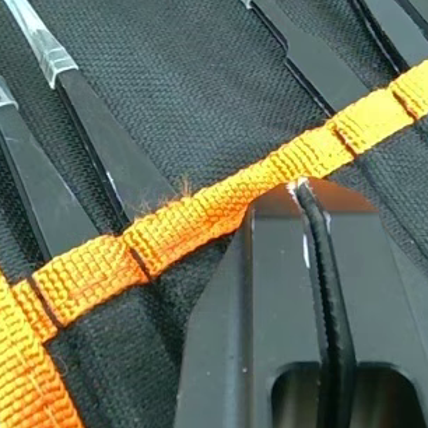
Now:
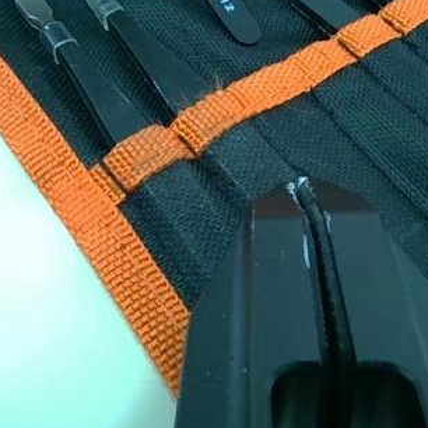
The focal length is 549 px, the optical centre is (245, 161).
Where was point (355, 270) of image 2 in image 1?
on the gripper
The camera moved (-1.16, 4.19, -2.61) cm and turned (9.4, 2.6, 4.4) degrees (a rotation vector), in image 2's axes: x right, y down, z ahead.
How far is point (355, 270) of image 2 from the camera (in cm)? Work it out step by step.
In image 1: it moves with the camera, so can't triangulate
Depth by eye: about 6.8 cm
